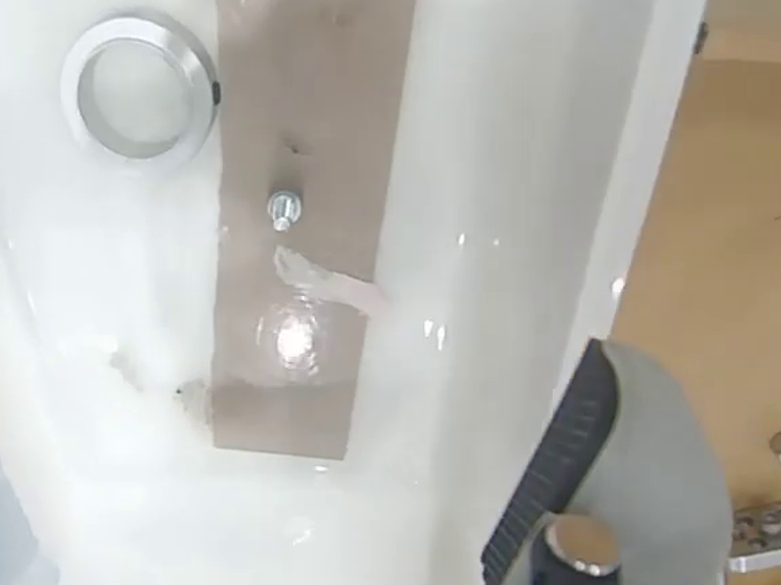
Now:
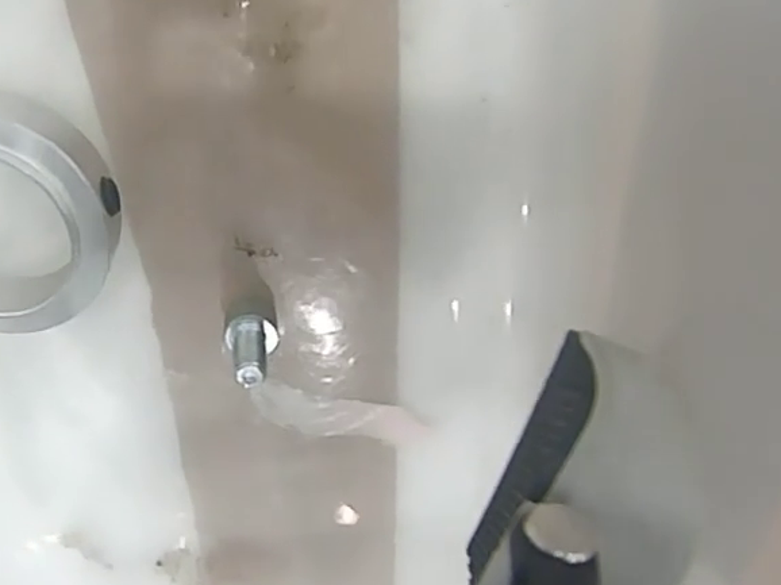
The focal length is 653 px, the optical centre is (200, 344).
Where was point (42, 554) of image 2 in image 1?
[92, 370]
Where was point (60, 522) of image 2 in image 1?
[114, 341]
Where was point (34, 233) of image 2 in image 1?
[164, 109]
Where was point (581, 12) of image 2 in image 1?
[523, 28]
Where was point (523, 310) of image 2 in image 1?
[465, 225]
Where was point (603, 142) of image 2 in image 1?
[528, 114]
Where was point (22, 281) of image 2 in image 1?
[141, 144]
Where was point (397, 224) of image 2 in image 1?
[392, 149]
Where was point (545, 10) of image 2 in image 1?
[502, 23]
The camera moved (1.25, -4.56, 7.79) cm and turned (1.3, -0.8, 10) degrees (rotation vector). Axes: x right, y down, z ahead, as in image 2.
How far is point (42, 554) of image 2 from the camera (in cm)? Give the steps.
Match in image 1: (92, 370)
Lens distortion: small
Without the rotation = (92, 370) rotated by (-1.3, 0.8, -10) degrees = (109, 402)
Parallax in y = 402 - 554 = -152 px
Pixels from centre = 402 - 344 = 58 px
Depth = (focal length * move down - pixels from centre * move ahead) / parallax = (653 * (-4.56) - 58 * 7.79) / (-152) = (-2977.68 - 451.82) / (-152) = -3429.5 / (-152) = 22.6 cm
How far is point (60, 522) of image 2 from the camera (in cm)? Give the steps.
Match in image 1: (114, 341)
Lens distortion: small
Without the rotation = (114, 341) rotated by (-1.3, 0.8, -10) degrees = (125, 370)
Parallax in y = 370 - 522 = -152 px
Pixels from centre = 370 - 344 = 26 px
Depth = (focal length * move down - pixels from centre * move ahead) / parallax = (653 * (-4.56) - 26 * 7.79) / (-152) = (-2977.68 - 202.54) / (-152) = -3180.22 / (-152) = 20.9 cm
